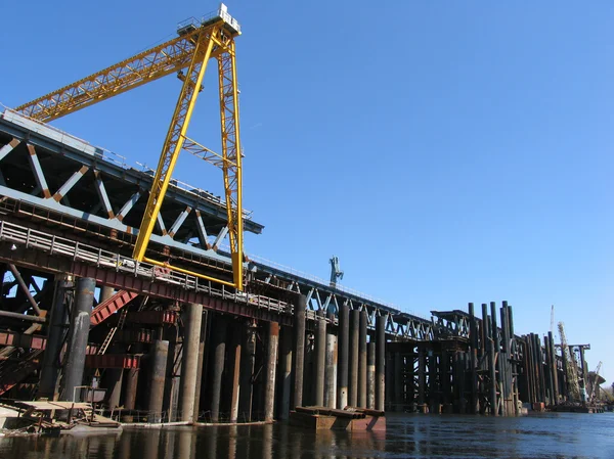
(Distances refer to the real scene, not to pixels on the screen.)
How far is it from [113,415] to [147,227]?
16875mm

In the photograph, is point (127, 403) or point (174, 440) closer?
point (174, 440)

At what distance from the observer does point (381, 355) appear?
2670 inches

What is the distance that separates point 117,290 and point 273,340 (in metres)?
14.4

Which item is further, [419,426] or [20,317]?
[419,426]

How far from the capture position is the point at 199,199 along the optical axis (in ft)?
202

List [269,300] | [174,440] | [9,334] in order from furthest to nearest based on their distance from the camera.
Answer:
[269,300]
[9,334]
[174,440]

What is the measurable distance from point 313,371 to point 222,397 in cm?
903

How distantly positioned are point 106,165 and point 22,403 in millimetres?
26431

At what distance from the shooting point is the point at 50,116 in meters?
64.4

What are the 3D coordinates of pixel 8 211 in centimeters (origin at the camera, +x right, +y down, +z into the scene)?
(-2236, -138, 4309)

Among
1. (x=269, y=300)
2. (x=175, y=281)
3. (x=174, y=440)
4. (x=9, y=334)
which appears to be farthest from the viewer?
(x=269, y=300)

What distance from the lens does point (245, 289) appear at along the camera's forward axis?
59.8 m

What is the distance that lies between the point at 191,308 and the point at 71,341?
33.8 ft

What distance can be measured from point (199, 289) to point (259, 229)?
24837 millimetres

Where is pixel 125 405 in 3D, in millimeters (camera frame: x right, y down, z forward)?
(-13567, 13147, 42938)

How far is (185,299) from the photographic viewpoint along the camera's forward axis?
46.9 meters

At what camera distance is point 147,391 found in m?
40.3

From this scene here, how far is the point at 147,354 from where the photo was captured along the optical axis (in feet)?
145

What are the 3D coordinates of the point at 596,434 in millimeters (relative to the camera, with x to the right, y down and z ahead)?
(30644, 21803, 60938)

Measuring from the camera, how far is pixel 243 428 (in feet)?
141

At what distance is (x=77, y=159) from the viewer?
1970 inches

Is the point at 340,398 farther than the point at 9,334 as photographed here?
Yes
